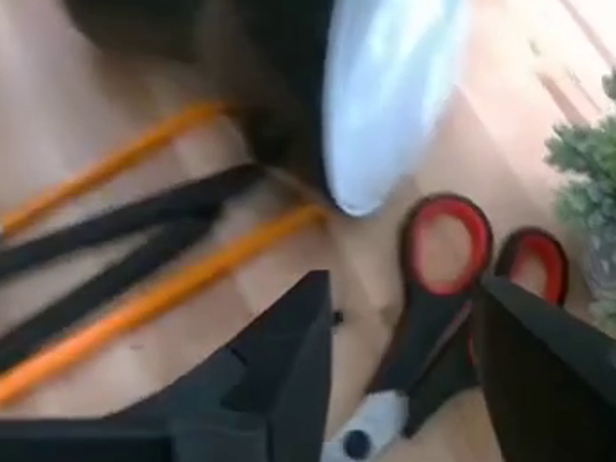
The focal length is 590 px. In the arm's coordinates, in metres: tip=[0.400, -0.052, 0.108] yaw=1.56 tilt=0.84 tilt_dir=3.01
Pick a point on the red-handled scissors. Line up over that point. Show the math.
Red-handled scissors: pixel (424, 315)
Going straight down, the gripper lands at: (341, 385)
Error right in the image ≈ 0.030 m
Error up in the image ≈ 0.024 m
Image right, in the arm's axes = (cos(yaw), sin(yaw)) = (cos(1.56), sin(1.56)) = (0.011, 1.000)
Image up, in the arm's axes = (-sin(yaw), cos(yaw)) = (-1.000, 0.011)
Move = error right * image right + error up * image up = 0.030 * (0.011, 1.000) + 0.024 * (-1.000, 0.011) = (-0.024, 0.030) m
New position = tip + move = (0.400, -0.052) + (-0.024, 0.030) = (0.376, -0.022) m
Distance to move = sqrt((-0.024)^2 + 0.030^2) = 0.038 m
Lined up to begin with (within 0.02 m)? 0.038 >= 0.02, so no
